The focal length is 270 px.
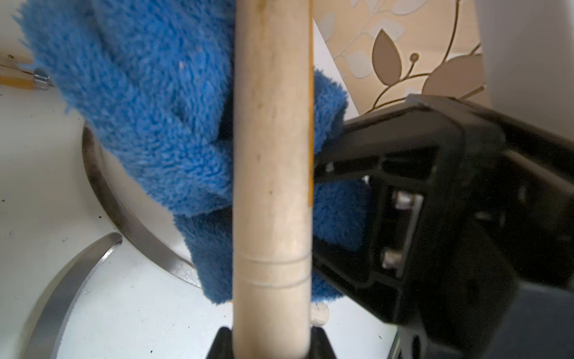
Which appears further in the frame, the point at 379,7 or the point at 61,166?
the point at 379,7

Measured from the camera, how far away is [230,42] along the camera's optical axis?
2.84 inches

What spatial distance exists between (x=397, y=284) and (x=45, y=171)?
219 millimetres

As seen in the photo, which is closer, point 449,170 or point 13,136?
point 449,170

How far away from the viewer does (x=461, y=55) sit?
1.803 feet

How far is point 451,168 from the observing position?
0.077 m

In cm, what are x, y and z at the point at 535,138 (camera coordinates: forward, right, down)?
(7.7, 6.7, -1.0)

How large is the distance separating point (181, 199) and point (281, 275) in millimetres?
38

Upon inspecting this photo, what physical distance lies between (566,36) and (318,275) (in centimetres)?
9.6

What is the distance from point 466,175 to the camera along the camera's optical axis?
7.7cm

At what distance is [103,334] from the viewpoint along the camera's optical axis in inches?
6.54

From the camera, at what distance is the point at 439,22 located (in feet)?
1.823

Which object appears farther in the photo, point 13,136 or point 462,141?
point 13,136

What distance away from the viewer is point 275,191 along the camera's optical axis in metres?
0.067

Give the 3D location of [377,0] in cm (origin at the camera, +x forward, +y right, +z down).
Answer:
(60.3, 19.0, -35.7)

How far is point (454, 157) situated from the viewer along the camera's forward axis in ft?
0.250

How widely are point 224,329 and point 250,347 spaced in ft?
0.046

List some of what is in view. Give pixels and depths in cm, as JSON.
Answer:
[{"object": "blue rag", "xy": [157, 85], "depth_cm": 6.6}]
